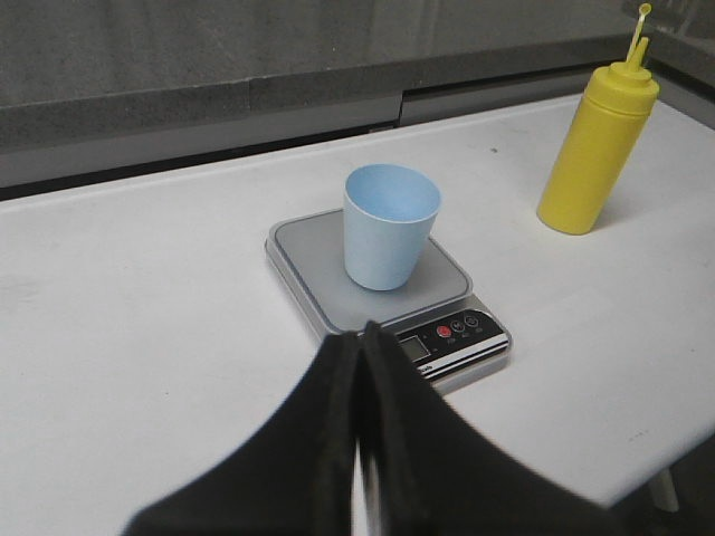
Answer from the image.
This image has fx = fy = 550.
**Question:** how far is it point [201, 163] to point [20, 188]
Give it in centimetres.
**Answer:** 17.9 cm

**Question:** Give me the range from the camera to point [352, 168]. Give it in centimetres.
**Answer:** 64.7 cm

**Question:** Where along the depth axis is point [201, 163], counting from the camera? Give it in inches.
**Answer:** 24.8 in

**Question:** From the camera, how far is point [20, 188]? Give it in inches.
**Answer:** 21.2 in

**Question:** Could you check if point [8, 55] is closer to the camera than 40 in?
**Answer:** Yes

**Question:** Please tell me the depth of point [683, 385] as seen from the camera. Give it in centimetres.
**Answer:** 45.4 cm

